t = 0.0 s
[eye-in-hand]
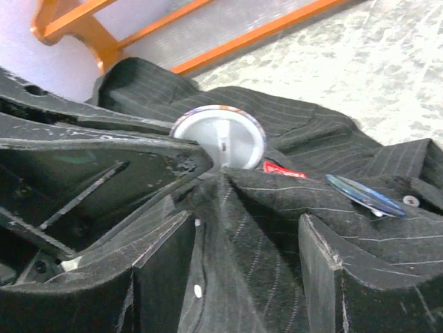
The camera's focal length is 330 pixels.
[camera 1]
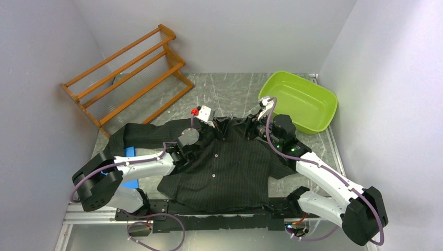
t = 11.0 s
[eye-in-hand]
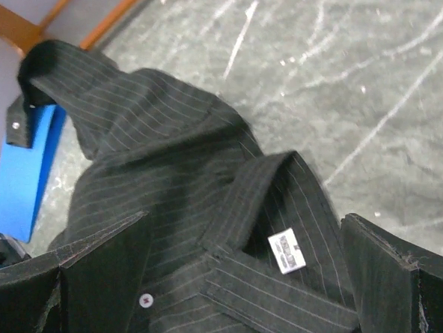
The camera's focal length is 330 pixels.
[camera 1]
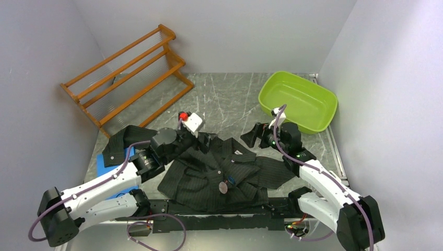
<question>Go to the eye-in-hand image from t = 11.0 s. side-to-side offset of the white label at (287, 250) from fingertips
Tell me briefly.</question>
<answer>28 millimeters right or so.</answer>
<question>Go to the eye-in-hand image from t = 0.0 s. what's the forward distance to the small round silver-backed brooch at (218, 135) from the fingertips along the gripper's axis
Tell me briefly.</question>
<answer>24 millimeters from the fingertips.</answer>
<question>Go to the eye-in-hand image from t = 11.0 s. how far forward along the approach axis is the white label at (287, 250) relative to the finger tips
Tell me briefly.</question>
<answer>The white label at (287, 250): 46 millimeters.</answer>
